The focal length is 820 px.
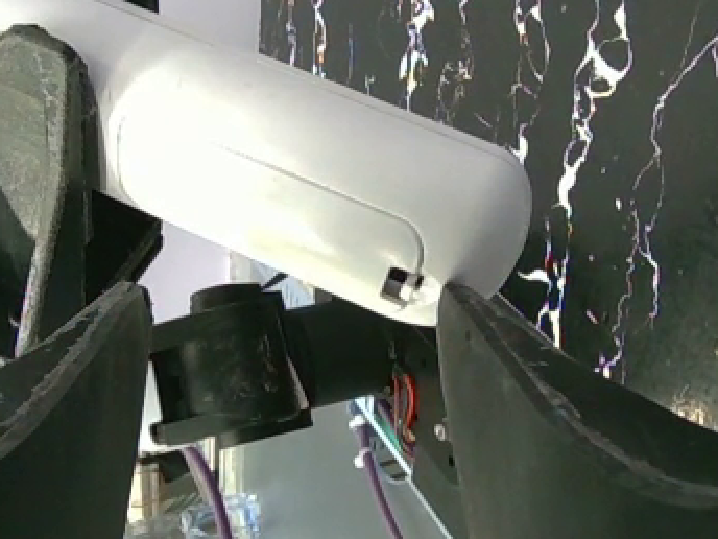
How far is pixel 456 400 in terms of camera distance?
0.440 ft

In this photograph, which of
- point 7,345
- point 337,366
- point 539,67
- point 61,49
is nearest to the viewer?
point 61,49

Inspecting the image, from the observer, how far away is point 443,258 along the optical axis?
14.2 centimetres

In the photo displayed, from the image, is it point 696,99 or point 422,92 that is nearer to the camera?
point 696,99

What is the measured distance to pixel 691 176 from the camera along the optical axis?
0.994 feet

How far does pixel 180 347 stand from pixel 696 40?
29.6 cm

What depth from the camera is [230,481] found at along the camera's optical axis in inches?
38.00

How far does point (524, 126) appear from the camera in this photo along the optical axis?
382mm

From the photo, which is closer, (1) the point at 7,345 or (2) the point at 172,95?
(2) the point at 172,95

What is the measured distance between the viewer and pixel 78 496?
0.101 m

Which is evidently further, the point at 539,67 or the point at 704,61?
the point at 539,67

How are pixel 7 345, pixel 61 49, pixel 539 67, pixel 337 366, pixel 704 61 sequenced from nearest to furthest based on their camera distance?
pixel 61 49 < pixel 7 345 < pixel 704 61 < pixel 539 67 < pixel 337 366

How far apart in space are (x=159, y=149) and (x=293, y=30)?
482 mm

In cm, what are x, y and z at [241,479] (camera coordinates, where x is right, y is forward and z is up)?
(-13.1, 91.4, -23.0)

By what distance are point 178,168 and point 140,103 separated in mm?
13

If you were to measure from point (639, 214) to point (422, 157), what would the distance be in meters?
0.214

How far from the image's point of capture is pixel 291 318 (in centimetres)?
49.5

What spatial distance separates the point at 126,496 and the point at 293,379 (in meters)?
0.336

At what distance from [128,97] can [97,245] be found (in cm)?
6.1

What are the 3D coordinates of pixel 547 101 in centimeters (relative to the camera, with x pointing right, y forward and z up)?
(8.4, 36.5, 7.5)

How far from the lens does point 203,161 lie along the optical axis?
0.473 ft

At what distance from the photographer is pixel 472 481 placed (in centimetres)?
12.3

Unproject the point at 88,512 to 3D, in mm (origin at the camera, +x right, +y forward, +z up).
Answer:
(-35, 105, -31)
